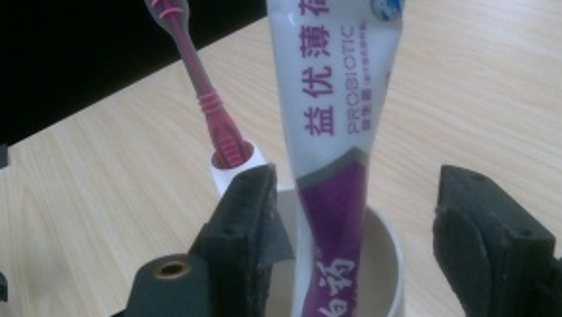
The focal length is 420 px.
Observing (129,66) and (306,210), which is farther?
(129,66)

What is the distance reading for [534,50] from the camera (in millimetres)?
353

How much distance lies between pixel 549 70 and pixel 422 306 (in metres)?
0.24

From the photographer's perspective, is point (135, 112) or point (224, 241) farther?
point (135, 112)

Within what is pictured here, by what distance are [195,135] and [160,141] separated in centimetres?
3.3

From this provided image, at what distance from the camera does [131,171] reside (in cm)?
36.3

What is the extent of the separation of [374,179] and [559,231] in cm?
11.6

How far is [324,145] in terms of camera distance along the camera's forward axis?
94mm

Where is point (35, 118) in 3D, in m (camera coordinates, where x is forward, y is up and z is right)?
(0.509, 0.046, -0.281)

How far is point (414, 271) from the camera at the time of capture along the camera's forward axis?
0.23 m

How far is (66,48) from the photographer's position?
1.621 feet

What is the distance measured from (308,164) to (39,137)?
1.414 feet

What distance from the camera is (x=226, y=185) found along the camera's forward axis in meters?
0.17

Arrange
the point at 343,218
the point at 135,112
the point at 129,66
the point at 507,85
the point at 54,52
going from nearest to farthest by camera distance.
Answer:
the point at 343,218 < the point at 507,85 < the point at 135,112 < the point at 54,52 < the point at 129,66

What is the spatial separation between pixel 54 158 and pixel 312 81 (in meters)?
0.39

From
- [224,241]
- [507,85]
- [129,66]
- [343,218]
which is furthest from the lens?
[129,66]

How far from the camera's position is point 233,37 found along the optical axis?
1.690ft

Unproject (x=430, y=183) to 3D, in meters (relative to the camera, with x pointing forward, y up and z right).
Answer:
(0.271, -0.017, 0.100)

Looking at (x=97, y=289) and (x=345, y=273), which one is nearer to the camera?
(x=345, y=273)

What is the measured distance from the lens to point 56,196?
1.190ft

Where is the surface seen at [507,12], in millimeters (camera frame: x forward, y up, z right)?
(411, 150, 232)

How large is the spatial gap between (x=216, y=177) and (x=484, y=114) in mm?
227

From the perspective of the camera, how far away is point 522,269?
2.57 inches
